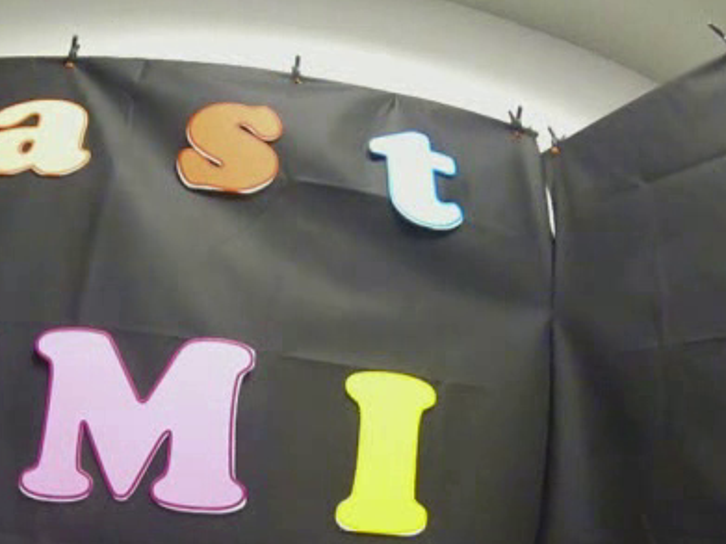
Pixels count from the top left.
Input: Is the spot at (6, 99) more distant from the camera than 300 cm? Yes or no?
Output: no
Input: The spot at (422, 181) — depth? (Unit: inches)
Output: It's roughly 51.1 in from the lens.
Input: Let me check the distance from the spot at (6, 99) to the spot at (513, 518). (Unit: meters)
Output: Roughly 1.400 m in a straight line.
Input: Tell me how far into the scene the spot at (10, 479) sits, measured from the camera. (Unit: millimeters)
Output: Its depth is about 740 mm.
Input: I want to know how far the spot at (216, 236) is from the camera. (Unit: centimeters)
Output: About 106.3 cm from the camera.
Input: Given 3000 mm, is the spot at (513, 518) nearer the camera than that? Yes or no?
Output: yes
